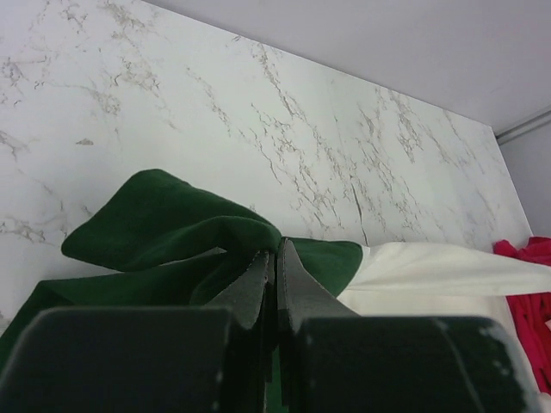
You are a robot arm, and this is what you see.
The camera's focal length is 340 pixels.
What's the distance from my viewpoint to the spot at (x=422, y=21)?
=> roughly 0.435 metres
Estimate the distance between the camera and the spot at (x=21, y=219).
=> roughly 0.225 metres
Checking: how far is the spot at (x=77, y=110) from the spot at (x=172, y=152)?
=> roughly 0.080 metres
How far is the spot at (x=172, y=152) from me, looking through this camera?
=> roughly 0.303 metres
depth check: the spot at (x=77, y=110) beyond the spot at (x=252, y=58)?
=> no
